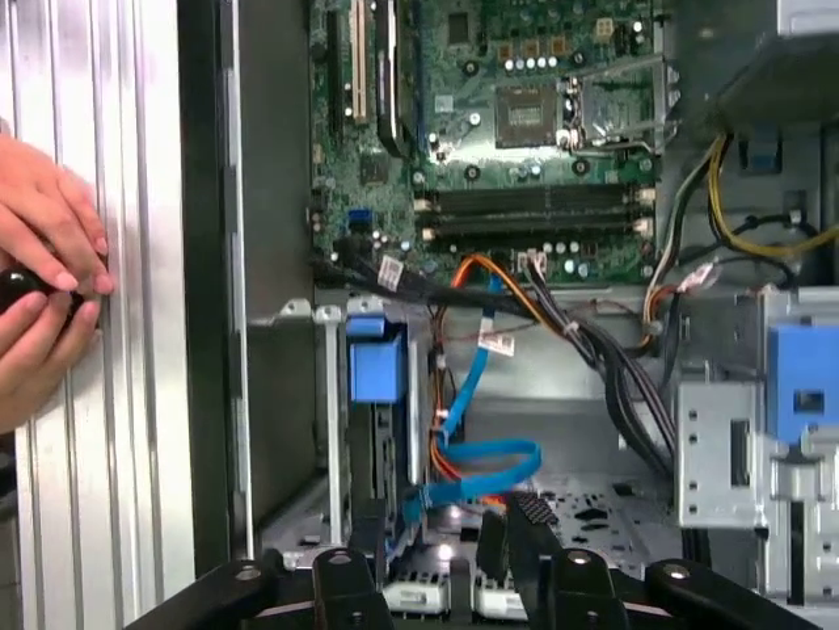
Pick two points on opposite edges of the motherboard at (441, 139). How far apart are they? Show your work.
True size ≈ 24.3 cm
Opposite edges: (312, 138), (653, 143)
Apparent size = √((653 - 312)² + (143 - 138)²) = 341 px
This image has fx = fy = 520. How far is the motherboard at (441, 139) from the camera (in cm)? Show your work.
Depth = focal length × true size / apparent size = 520 × 24.3 / 341 = 37.1 cm
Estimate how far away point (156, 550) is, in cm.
44.5
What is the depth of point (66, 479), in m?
0.455
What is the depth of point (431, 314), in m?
0.339
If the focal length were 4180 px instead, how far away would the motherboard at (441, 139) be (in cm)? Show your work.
Depth = focal length × true size / apparent size = 4180 × 24.3 / 341 = 297.9 cm
